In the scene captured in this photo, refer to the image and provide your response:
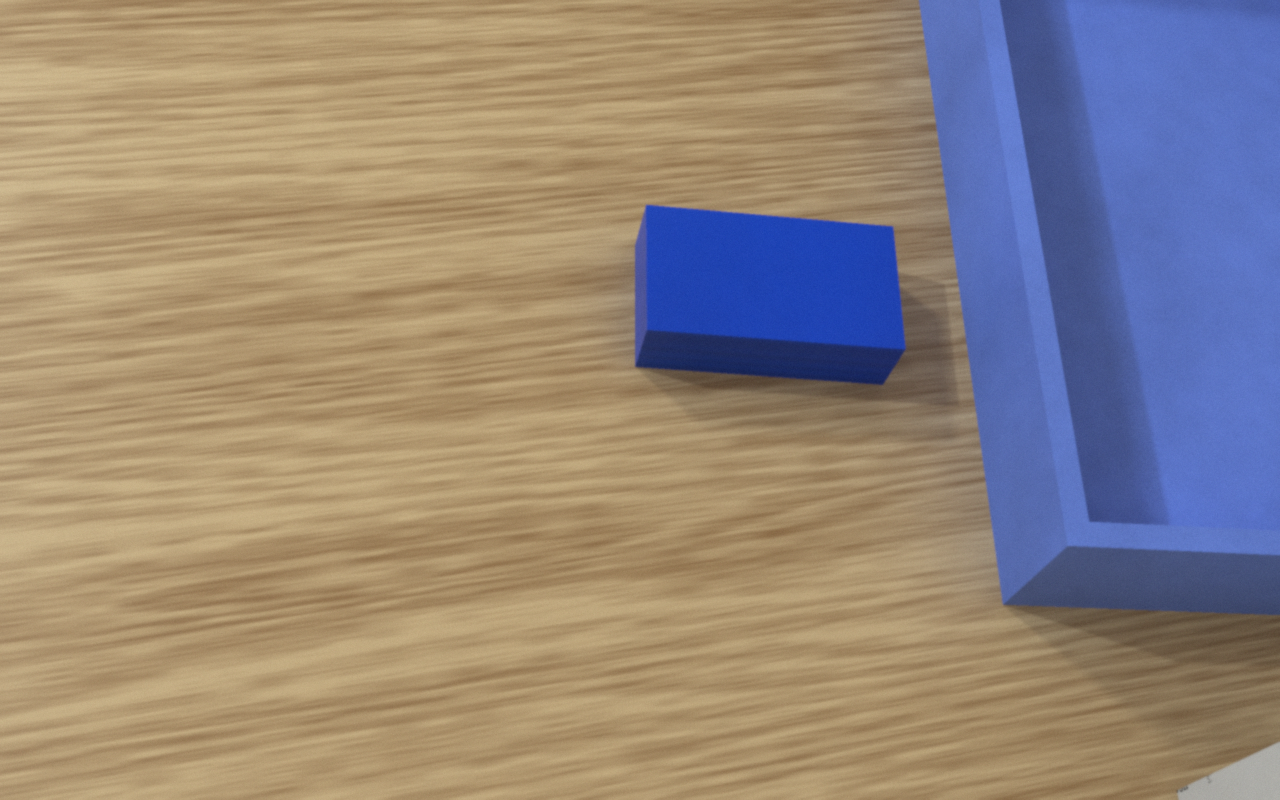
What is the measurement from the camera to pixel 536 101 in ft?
1.51

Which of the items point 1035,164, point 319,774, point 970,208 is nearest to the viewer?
point 319,774

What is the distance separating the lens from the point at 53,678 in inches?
14.01

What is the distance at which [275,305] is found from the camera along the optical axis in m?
0.41

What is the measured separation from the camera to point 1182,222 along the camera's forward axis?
1.557 ft

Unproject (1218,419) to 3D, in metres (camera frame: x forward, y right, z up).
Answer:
(0.441, 0.175, -0.006)

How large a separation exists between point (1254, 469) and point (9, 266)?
36.4cm

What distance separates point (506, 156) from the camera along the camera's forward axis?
0.45m

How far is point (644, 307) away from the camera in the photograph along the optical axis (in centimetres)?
41.1

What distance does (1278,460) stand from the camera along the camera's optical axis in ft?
1.44

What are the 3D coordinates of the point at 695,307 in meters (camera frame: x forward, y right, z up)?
(0.408, 0.016, 0.026)

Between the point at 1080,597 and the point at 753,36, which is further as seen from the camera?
the point at 753,36

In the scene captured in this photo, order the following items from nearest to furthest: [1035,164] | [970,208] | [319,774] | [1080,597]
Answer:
[319,774] < [1080,597] < [970,208] < [1035,164]

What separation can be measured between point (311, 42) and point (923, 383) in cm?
21.7

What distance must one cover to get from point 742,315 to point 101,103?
201 millimetres

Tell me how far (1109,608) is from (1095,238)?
125 mm

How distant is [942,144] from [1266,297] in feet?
0.37

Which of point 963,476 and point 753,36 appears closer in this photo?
point 963,476

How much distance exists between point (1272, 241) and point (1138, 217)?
4.6 cm

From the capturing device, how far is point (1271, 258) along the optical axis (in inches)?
18.63

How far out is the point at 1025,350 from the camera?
39.9cm

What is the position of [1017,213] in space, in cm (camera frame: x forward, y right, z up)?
(41.3, 10.7, 5.3)
